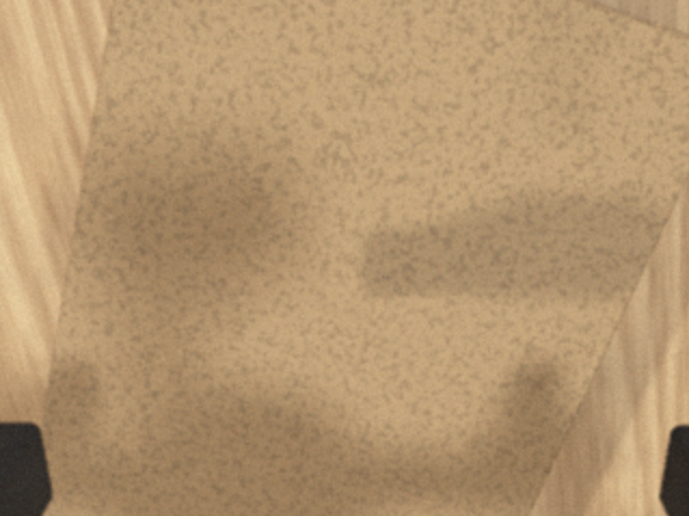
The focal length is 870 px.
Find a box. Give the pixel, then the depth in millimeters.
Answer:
[350,240], 202 millimeters

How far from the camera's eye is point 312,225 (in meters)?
0.20

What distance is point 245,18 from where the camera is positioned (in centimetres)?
18.7

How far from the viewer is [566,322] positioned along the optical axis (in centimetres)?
20.7

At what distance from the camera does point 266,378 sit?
0.22 meters

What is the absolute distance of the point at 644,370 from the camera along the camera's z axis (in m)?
0.27

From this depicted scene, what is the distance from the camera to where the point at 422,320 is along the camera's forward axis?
20.8cm
